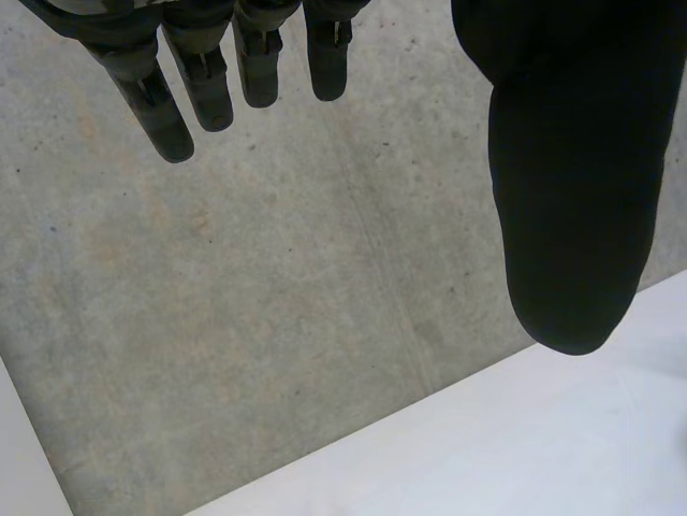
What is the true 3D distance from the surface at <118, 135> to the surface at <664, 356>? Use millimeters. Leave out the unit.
855
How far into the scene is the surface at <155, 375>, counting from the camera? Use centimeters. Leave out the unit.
63.3
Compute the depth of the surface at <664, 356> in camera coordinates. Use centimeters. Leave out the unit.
59.6
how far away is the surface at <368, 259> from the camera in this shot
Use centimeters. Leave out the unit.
70.0
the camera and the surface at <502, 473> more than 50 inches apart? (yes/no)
no
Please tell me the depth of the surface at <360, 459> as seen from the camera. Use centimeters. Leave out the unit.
62.3
